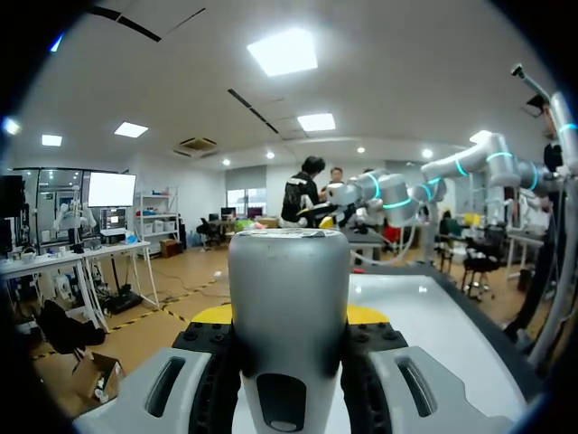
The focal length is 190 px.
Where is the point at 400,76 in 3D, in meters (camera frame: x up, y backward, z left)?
(1.791, -1.529, -1.301)

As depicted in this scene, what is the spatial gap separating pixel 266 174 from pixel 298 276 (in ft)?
17.80

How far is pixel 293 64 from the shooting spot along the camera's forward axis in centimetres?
149.4

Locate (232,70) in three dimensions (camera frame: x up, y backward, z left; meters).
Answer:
(1.735, -1.564, 0.689)

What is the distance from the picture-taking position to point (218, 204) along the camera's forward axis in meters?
5.61

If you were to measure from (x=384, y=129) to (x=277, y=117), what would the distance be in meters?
2.08

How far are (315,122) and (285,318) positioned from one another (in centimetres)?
356.4

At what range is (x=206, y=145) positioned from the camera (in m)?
3.78

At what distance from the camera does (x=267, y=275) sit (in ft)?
0.22

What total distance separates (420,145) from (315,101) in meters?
2.84

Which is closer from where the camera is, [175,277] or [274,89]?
[274,89]

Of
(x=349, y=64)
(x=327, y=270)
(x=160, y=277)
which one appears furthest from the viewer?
(x=160, y=277)

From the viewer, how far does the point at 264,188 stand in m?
5.28

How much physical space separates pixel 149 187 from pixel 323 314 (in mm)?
5139

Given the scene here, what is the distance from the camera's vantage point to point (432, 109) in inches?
80.34

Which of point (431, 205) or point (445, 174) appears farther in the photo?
point (431, 205)

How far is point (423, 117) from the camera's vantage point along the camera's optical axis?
234.6 cm

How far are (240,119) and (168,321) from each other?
10.291ft

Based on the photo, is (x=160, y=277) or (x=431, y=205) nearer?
(x=431, y=205)

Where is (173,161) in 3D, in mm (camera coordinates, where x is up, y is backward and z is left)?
(1678, -4237, 3224)

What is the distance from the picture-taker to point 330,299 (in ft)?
0.23

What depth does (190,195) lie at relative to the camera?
4.77 meters

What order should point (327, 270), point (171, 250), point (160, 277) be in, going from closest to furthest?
point (327, 270), point (160, 277), point (171, 250)
